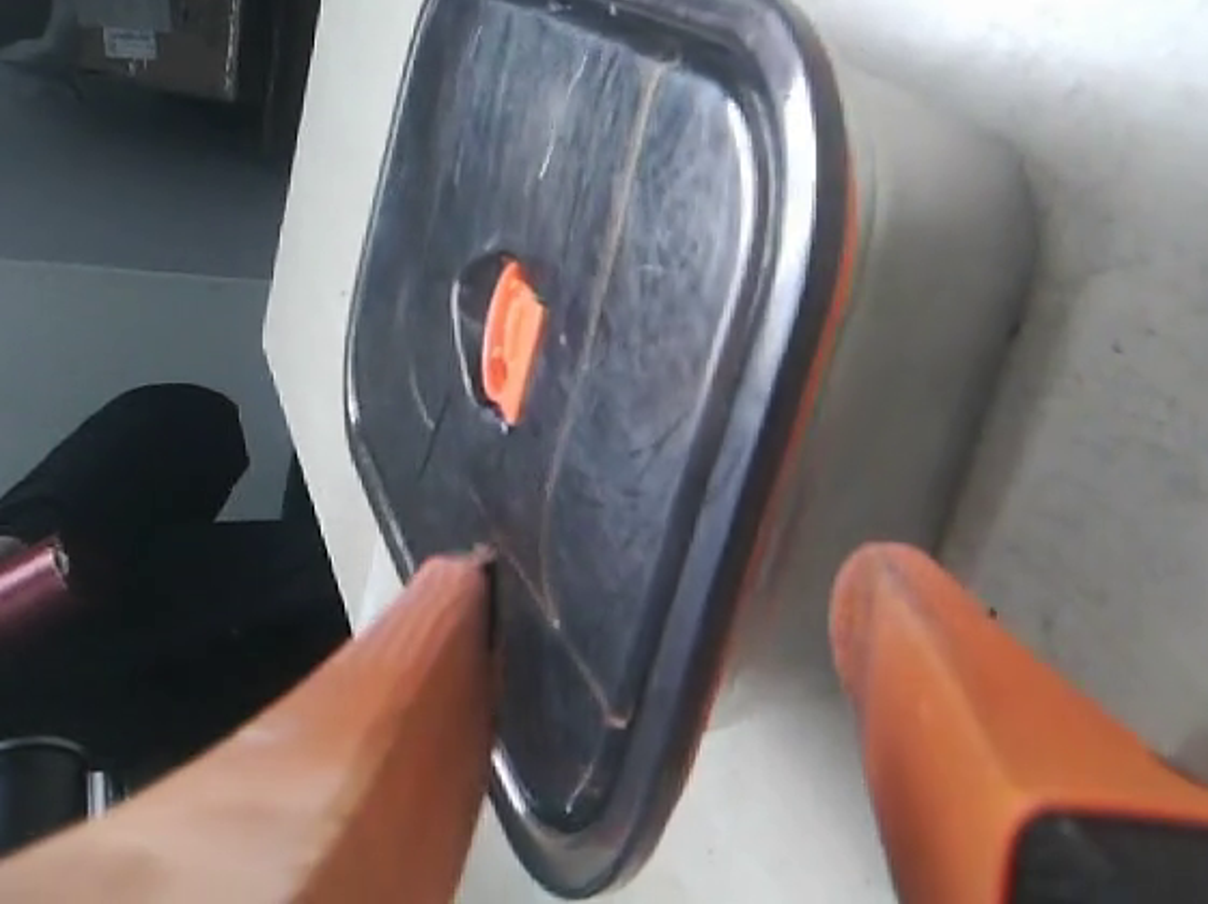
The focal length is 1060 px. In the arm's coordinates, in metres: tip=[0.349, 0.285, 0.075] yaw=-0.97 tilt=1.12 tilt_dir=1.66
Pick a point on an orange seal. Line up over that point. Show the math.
Orange seal: pixel (834, 302)
Where the gripper would land: (1192, 589)
Error right in the image ≈ -0.007 m
Error up in the image ≈ 0.040 m
Image right, in the arm's axes = (cos(yaw), sin(yaw)) = (cos(-0.97), sin(-0.97)) = (0.565, -0.825)
Image up, in the arm's axes = (-sin(yaw), cos(yaw)) = (0.825, 0.565)
Move = error right · image right + error up · image up = -0.007 · (0.565, -0.825) + 0.040 · (0.825, 0.565) = (0.029, 0.028) m
Target = tip + move = (0.349, 0.285) + (0.029, 0.028) = (0.378, 0.313) m
Distance to move = √(0.029² + 0.028²) = 0.040 m
Lined up before the move (within 0.02 m)? 0.040 ≥ 0.02, so no
